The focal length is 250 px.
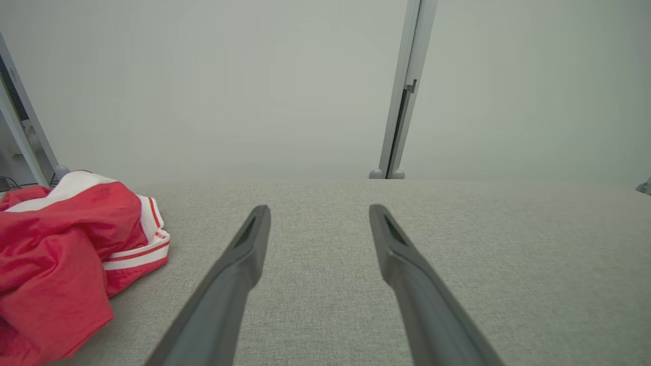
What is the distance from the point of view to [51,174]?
731 mm

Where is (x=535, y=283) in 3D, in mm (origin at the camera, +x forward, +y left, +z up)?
(247, -213, -93)

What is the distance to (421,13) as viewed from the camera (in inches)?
23.49

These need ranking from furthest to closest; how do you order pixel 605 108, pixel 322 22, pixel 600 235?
pixel 605 108 > pixel 322 22 > pixel 600 235

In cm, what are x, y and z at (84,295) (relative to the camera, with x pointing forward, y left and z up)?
(16.7, 17.2, -7.3)

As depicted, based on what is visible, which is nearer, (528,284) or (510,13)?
(528,284)

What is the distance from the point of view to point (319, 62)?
25.16 inches

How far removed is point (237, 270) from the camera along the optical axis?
0.075 metres

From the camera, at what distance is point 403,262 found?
76 millimetres

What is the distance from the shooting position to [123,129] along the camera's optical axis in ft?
2.286

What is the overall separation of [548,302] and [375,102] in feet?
1.960

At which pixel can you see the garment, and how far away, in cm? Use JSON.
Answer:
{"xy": [61, 254], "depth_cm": 16.9}

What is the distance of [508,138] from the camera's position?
77.0 centimetres

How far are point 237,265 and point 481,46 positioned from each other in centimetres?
81.0

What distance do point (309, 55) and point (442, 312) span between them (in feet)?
2.254

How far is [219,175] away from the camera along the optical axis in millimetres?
784

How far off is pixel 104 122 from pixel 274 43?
1.757ft

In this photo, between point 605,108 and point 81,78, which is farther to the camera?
point 605,108
